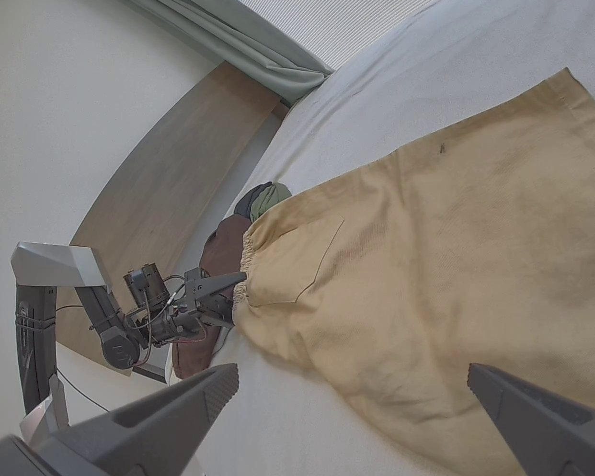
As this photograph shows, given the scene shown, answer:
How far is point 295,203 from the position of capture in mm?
355

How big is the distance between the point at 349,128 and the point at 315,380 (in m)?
0.435

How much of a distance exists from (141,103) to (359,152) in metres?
1.148

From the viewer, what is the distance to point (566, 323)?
7.4 centimetres

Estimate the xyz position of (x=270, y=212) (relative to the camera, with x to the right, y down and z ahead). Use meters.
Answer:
(-0.041, -0.039, 0.383)

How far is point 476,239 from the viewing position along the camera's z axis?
143mm

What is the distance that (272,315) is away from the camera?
28.0 cm

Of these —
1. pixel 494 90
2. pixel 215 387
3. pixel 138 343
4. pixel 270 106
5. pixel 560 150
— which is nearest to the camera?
pixel 215 387

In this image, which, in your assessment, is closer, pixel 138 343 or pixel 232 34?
pixel 138 343

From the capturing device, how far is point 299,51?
1.060 meters

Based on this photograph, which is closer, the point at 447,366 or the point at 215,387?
the point at 215,387

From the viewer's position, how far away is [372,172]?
271 millimetres

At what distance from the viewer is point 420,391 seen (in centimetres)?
12.0

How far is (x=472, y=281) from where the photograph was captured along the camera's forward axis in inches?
5.25

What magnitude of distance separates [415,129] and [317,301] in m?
0.239

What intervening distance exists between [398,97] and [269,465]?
53.2 cm

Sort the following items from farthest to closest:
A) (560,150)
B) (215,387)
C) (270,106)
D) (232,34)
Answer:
(270,106) → (232,34) → (560,150) → (215,387)

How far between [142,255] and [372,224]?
0.922 meters

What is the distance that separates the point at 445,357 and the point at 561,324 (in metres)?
0.071

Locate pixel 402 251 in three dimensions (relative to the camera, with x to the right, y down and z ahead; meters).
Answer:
(0.089, 0.011, 0.199)

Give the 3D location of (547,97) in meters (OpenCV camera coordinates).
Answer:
(0.188, -0.115, 0.116)

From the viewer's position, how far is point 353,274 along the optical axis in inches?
8.57

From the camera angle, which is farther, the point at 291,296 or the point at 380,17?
the point at 380,17
